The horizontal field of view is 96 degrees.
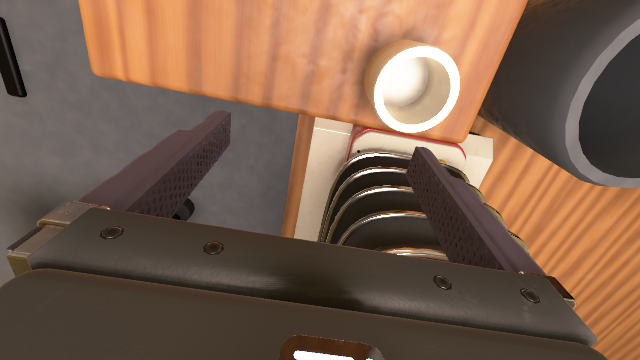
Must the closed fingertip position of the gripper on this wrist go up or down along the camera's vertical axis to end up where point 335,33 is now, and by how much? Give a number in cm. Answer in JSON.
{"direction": "up", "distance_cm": 17.2}

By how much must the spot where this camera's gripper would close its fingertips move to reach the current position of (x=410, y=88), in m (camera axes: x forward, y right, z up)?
(0.205, 0.126, 0.105)

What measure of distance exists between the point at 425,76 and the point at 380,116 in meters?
0.116

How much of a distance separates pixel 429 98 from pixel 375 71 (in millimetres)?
93

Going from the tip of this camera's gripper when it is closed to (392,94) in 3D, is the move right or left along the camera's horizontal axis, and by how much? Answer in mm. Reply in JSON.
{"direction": "right", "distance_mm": 102}

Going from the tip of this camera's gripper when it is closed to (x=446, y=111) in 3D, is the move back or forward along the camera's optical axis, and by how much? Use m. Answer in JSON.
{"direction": "forward", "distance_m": 0.135}

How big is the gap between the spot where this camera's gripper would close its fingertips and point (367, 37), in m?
0.257

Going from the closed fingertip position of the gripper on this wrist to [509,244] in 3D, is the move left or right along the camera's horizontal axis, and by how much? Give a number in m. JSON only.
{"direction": "right", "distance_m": 0.074}

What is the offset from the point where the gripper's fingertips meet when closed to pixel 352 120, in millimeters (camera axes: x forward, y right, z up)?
(241, 48, 67)

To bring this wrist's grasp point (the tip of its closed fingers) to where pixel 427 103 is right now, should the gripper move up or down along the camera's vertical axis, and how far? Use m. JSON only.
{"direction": "up", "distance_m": 0.076}

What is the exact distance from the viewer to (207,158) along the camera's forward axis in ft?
0.532

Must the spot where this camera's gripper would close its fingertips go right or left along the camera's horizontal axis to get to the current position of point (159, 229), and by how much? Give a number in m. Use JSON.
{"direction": "left", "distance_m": 0.042}

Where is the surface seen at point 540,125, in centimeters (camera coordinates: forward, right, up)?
(53.2, 40.2, 9.9)

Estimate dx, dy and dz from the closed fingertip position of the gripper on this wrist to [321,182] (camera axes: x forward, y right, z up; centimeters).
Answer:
(64.3, 0.3, -3.2)

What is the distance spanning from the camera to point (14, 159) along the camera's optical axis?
99.8cm

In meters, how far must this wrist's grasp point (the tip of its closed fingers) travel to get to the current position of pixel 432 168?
0.075

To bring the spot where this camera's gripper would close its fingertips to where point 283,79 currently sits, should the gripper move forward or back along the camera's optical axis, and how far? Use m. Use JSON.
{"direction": "forward", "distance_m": 0.214}

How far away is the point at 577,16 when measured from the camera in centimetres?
49.7

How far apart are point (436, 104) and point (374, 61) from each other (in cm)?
9.5

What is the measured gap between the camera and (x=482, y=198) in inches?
25.31
